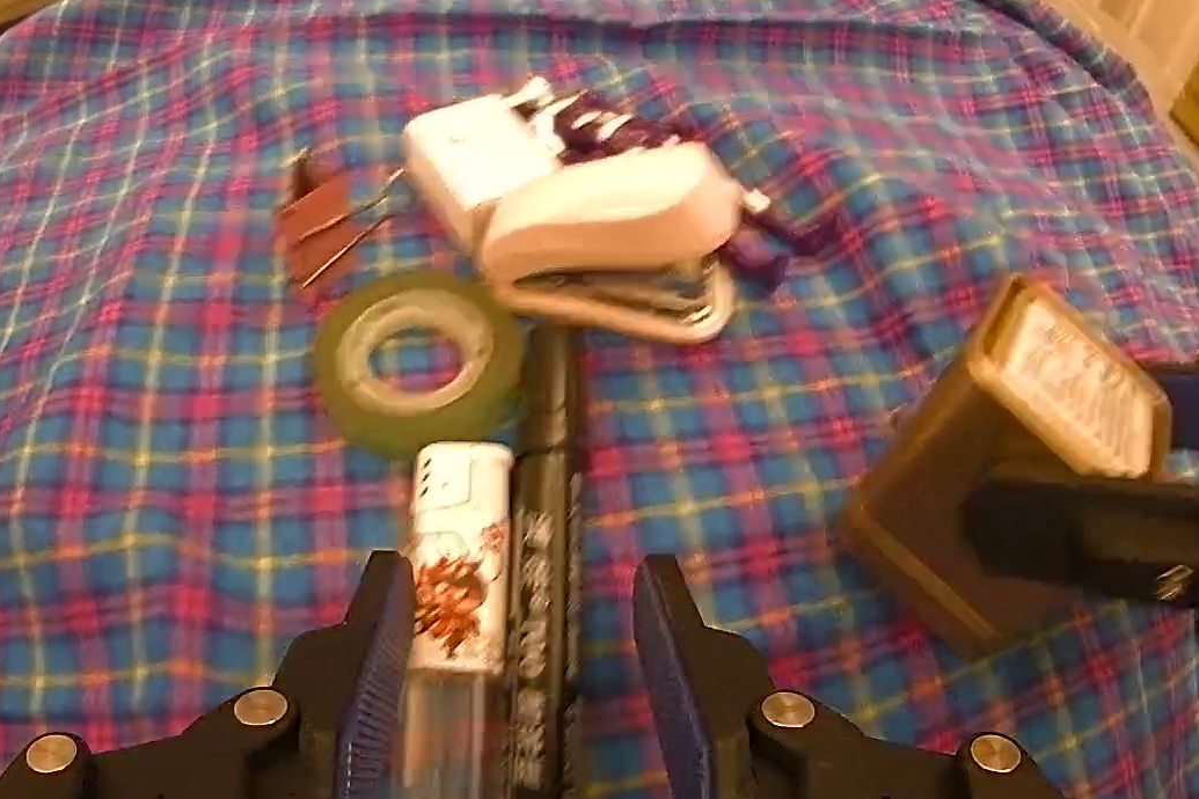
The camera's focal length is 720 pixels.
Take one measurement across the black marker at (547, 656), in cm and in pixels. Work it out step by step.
Real size ≈ 1.3 cm
Edges: (508, 655), (580, 658)
Size in the image = √((580 − 508)² + (658 − 655)²) = 72 px
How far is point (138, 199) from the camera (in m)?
0.198
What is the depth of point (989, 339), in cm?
9.9
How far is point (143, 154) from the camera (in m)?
0.218
